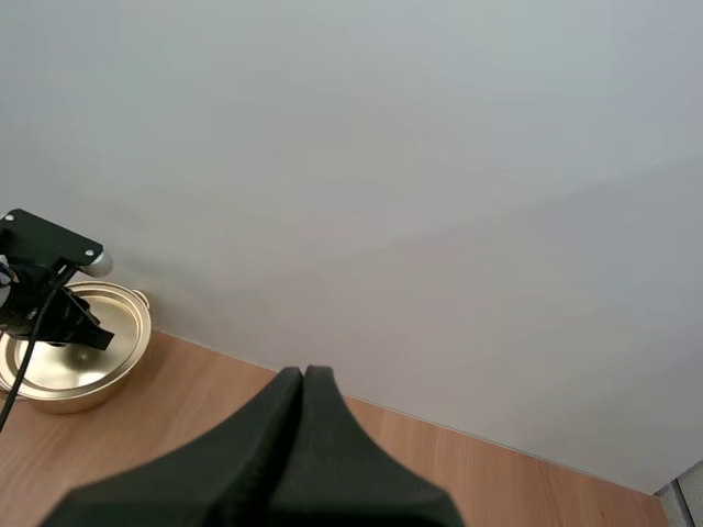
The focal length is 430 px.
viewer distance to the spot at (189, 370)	62.8 cm
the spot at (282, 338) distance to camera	60.8 cm
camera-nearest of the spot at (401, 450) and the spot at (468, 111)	the spot at (468, 111)
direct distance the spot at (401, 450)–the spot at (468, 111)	45.1 cm
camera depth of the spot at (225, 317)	61.3 cm
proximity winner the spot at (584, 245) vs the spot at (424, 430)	the spot at (584, 245)
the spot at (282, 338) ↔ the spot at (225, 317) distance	8.9 cm
